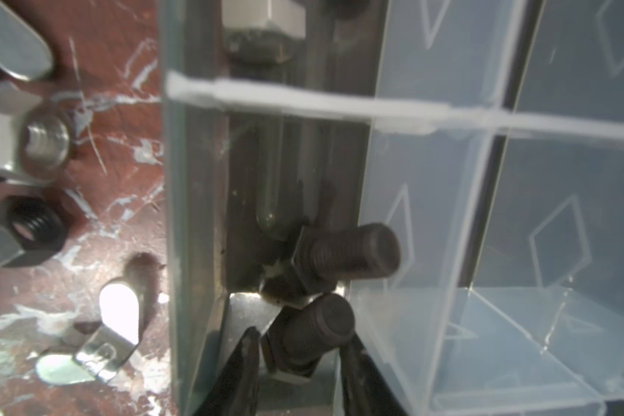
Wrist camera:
Suppose someone exchanges the positions of the silver nut near 18,133 and the black bolt near 321,328; where would the black bolt near 321,328 sit relative to the silver nut near 18,133 in the photo, right or left?
1) left
2) right
=> 1
Cropping in from just one edge, from which edge, bottom or top, would the silver nut near 18,133 survive longer than the black bolt near 321,328?
1) top
2) bottom
=> 2
Which one, the silver nut near 18,133 or the black bolt near 321,328, is not the rightmost of the two?
1) the silver nut
2) the black bolt
=> 1
